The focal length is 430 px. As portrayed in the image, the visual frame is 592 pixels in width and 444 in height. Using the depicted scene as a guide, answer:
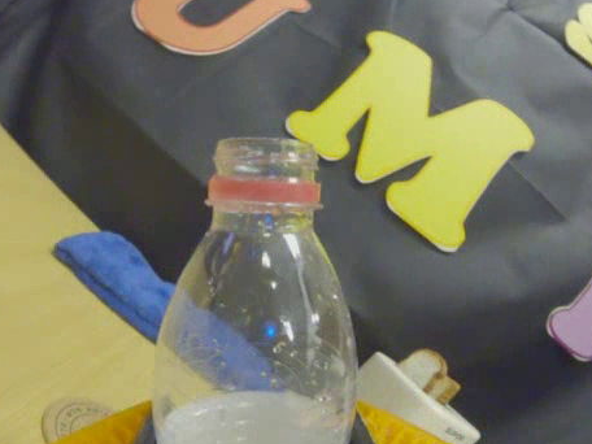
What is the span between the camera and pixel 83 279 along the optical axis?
43.5 centimetres

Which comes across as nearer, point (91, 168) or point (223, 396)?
point (223, 396)

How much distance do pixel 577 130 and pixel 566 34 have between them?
12.41 inches

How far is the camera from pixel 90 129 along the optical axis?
0.72 metres

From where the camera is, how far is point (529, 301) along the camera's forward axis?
1.948 ft

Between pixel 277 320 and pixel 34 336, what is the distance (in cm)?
29.1

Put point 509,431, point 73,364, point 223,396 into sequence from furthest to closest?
point 509,431
point 73,364
point 223,396

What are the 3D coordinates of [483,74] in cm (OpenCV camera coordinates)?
(37.3, -32.4, 71.3)

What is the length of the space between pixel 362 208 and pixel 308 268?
567mm

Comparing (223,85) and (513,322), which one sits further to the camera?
(223,85)

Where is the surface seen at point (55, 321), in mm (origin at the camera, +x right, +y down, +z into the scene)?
(-219, 104, 326)

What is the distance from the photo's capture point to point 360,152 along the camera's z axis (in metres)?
0.68

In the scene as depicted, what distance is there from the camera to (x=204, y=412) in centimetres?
9.6

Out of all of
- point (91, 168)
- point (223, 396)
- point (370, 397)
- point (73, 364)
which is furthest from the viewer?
point (91, 168)

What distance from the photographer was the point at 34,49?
0.78 metres

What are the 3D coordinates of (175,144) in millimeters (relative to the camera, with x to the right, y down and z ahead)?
(-207, -153, 693)

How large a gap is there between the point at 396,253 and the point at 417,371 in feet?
0.71

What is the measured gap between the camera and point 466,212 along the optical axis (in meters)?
0.65

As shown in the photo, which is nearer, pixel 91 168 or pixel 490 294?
pixel 490 294

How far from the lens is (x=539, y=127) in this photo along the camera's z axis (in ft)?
2.22

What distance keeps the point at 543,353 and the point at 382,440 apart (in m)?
0.64

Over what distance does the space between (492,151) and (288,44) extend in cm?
44.5

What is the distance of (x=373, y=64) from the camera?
71.9 cm
